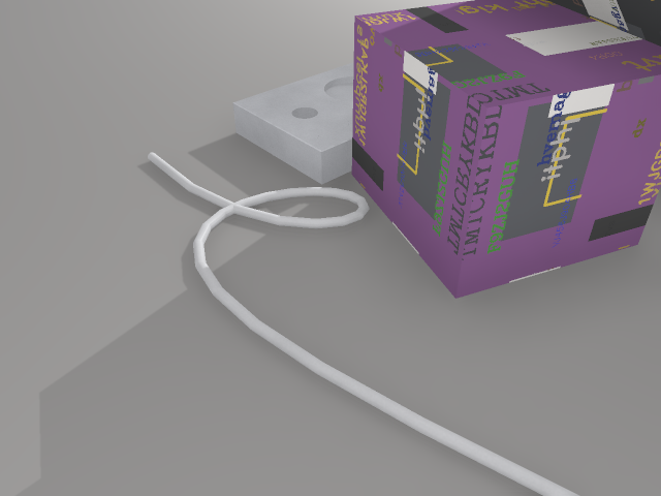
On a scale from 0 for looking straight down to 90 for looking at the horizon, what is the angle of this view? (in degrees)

about 52°

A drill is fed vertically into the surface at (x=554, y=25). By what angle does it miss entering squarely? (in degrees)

about 0°

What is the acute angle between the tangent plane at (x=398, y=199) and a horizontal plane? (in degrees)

about 90°

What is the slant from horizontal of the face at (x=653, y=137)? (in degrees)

about 90°

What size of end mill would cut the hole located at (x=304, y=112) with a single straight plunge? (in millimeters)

about 15 millimetres

